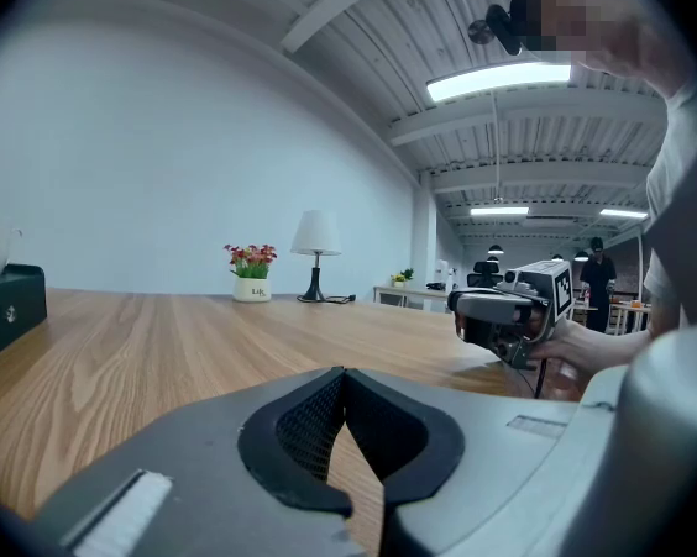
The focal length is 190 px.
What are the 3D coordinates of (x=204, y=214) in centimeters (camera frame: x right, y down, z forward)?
(-70.2, -31.2, 73.4)

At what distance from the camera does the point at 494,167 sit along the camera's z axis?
2.022m

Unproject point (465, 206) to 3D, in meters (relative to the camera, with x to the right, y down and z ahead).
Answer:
(2.260, -1.344, 3.168)

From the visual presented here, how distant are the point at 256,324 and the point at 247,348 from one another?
109mm

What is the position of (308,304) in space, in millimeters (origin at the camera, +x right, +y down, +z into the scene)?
(-123, 81, 563)

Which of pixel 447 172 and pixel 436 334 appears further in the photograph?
pixel 447 172

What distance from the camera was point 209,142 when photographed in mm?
675

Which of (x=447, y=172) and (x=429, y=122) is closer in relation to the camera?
(x=429, y=122)

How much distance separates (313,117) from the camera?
111.1 centimetres

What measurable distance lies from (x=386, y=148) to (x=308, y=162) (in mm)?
1116

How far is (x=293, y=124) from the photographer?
3.306 ft

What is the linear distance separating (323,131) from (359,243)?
96.7 centimetres

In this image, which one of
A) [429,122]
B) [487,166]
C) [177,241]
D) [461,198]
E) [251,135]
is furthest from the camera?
[461,198]

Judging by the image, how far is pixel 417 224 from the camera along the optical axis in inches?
96.20

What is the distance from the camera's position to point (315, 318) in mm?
406

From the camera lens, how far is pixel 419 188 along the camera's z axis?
242.8 centimetres

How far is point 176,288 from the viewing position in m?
0.675

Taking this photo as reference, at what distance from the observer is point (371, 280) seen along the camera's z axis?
1.810 metres

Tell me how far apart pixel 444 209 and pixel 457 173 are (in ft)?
3.437

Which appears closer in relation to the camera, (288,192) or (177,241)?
(177,241)

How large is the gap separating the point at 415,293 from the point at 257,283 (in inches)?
55.31

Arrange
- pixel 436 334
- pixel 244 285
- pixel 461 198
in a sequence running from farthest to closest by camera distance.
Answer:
pixel 461 198 → pixel 244 285 → pixel 436 334

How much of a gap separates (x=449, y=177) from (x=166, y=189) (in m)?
3.150
